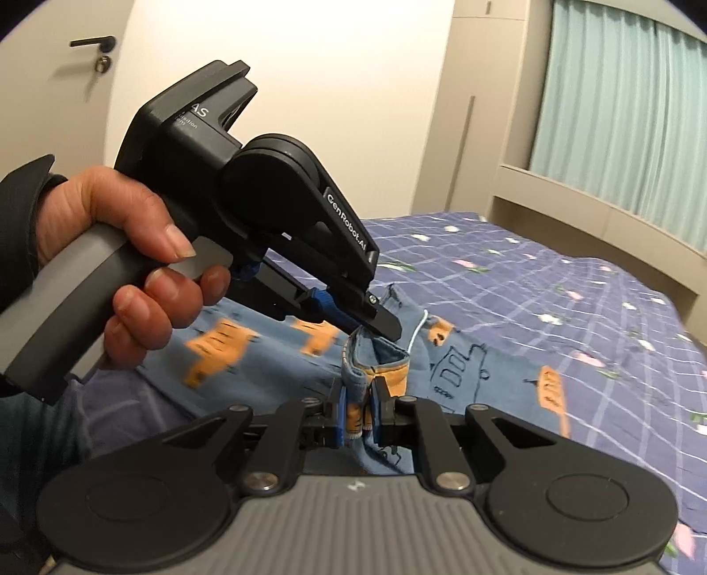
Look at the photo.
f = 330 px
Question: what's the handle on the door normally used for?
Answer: it's used to open and close the door.

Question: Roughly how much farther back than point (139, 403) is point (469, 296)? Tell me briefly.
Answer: Around 32.0 centimetres deeper.

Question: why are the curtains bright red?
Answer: they aren't red, they're a pale blue-green.

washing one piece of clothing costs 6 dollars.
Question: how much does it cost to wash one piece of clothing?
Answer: it costs 6 dollars.

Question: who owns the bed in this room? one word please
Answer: unknown

